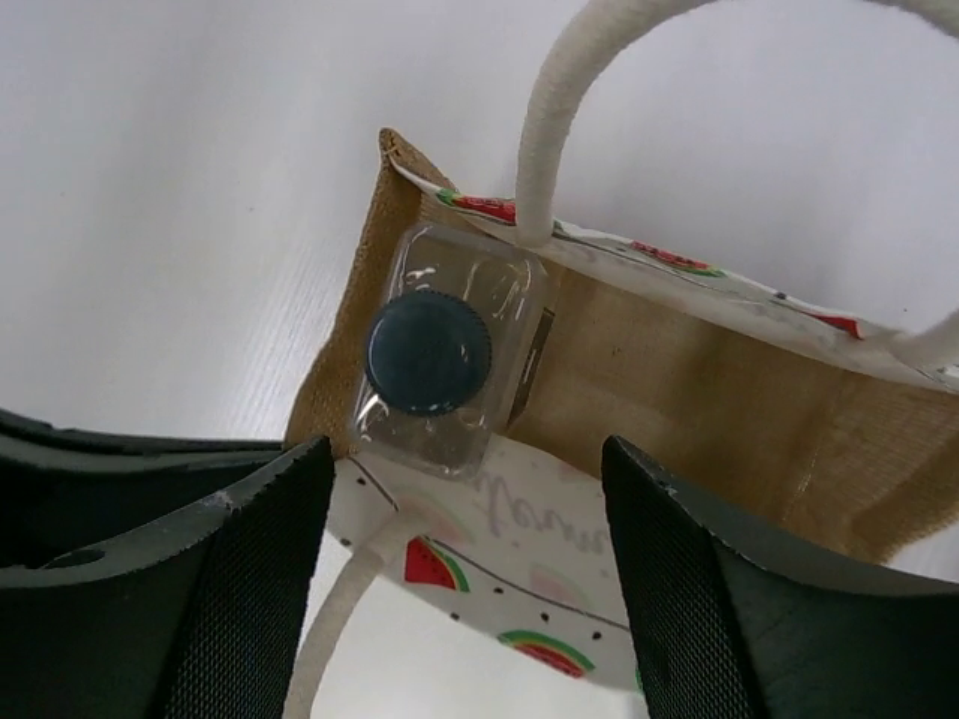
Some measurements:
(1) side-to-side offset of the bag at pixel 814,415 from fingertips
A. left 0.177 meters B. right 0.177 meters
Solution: B. right 0.177 meters
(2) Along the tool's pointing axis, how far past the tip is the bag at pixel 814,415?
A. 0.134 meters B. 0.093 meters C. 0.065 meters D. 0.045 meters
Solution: B. 0.093 meters
